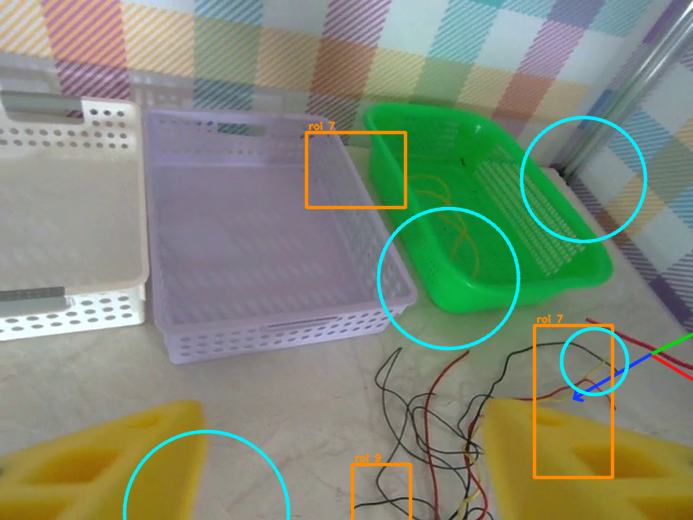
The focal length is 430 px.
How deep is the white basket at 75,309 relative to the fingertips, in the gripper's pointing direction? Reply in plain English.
250 mm or so.
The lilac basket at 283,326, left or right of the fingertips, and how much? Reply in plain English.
Looks like 53 mm left.
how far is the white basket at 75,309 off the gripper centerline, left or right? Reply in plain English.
About 235 mm left.
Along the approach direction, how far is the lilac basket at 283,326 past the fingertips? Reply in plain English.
260 mm along the approach axis.
